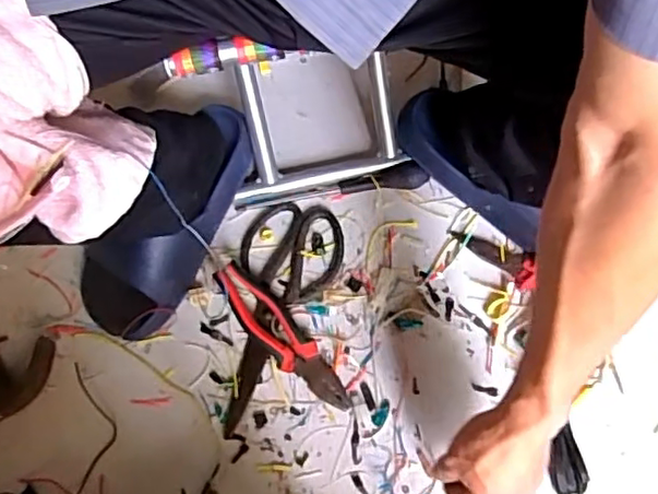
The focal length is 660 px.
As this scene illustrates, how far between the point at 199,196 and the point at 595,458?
47.0cm

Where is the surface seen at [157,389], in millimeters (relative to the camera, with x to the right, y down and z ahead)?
(-179, 149, 689)

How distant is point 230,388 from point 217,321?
7.4 centimetres

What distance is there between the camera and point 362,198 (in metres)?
0.758

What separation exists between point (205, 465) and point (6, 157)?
370 mm

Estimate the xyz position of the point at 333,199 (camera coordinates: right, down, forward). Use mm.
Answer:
(5, -55, 762)

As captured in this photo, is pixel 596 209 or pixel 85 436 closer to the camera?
pixel 596 209

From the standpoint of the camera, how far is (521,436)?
0.474 metres

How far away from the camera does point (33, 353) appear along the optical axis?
687 mm

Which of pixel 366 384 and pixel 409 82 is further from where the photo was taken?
pixel 409 82

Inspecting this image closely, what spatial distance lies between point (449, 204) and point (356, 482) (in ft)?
1.044

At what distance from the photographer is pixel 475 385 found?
0.679 m

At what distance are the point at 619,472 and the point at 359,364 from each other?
0.274 m

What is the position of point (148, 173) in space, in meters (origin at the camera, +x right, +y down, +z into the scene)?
(-0.129, -0.053, 0.472)

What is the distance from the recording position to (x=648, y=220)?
0.340 m

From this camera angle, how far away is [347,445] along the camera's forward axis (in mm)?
659

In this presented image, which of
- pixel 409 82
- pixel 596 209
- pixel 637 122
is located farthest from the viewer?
pixel 409 82

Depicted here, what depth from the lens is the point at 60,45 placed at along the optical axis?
15.80 inches

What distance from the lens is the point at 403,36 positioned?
1.513 feet

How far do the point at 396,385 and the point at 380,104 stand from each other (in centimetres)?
30.7

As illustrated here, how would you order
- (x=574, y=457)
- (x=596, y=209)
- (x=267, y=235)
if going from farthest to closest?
(x=267, y=235) → (x=574, y=457) → (x=596, y=209)

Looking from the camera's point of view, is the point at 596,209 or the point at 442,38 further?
the point at 442,38

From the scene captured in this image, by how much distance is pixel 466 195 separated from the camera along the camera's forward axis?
73.0cm
